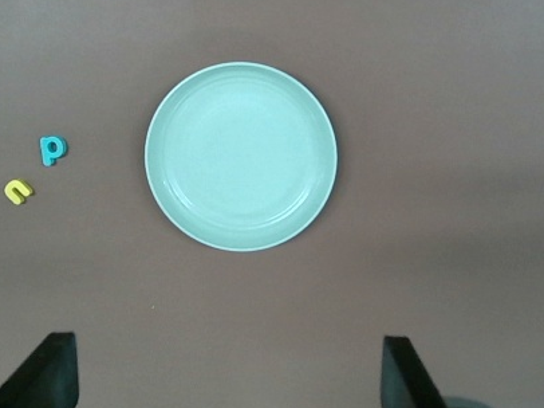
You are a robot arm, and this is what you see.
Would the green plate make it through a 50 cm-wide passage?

Yes

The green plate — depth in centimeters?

55.6

